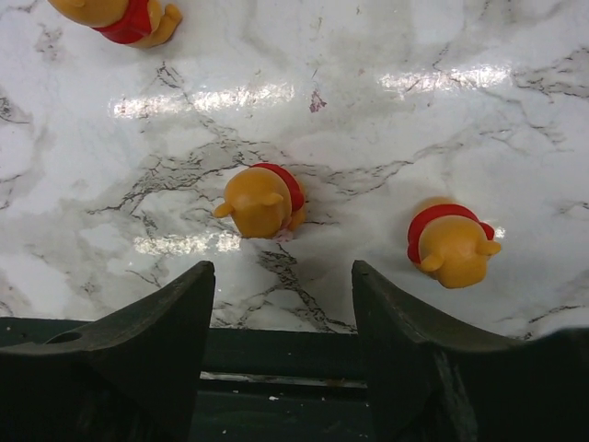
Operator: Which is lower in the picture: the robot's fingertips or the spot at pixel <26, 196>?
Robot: The robot's fingertips.
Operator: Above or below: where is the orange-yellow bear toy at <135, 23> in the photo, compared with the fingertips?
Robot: Above.
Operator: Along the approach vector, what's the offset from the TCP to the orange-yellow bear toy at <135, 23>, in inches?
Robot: Approx. 2.7 in.
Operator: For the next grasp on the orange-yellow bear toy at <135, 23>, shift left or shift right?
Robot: left
